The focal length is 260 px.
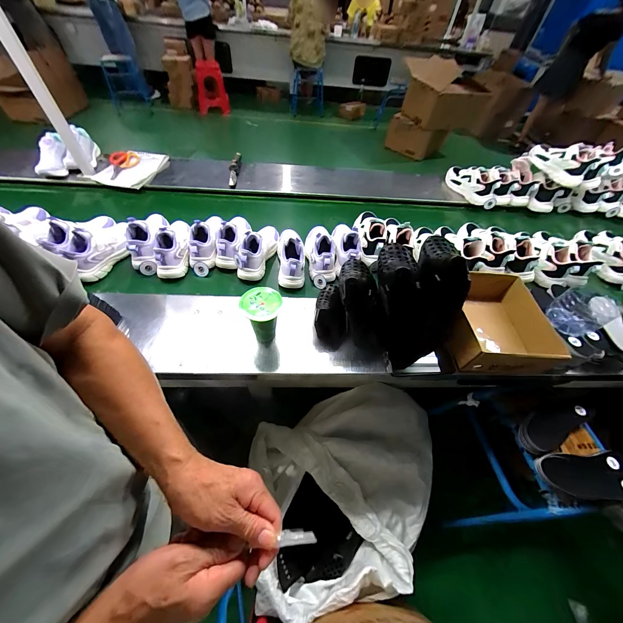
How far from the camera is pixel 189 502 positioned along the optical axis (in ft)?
0.863

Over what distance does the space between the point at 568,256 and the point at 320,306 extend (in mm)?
870

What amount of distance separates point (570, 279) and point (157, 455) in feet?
3.910

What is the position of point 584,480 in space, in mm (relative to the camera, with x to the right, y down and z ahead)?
(655, 407, 629)

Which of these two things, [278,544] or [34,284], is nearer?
[34,284]

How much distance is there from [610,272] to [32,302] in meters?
1.439

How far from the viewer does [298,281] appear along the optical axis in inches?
30.87

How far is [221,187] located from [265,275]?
1.654 feet

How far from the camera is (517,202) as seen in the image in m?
1.102

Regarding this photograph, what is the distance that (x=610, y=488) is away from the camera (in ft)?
2.024

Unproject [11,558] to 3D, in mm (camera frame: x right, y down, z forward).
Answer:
(-200, 164, 174)

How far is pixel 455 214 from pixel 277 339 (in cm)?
100.2

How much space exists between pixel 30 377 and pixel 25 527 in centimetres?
10.6

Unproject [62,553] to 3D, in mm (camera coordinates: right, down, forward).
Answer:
(-206, 200, 216)

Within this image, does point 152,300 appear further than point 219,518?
Yes

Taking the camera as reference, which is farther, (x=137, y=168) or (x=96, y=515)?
(x=137, y=168)

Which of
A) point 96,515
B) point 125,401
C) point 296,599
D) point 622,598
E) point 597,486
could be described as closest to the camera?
point 96,515

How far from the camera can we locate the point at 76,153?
1.007 meters

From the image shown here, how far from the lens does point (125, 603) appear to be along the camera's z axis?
0.226m

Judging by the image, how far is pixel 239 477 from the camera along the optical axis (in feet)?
0.955

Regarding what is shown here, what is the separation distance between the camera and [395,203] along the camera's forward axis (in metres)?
1.146

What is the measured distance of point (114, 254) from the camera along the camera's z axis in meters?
0.805

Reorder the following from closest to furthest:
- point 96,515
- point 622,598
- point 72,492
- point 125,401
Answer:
point 72,492
point 96,515
point 125,401
point 622,598
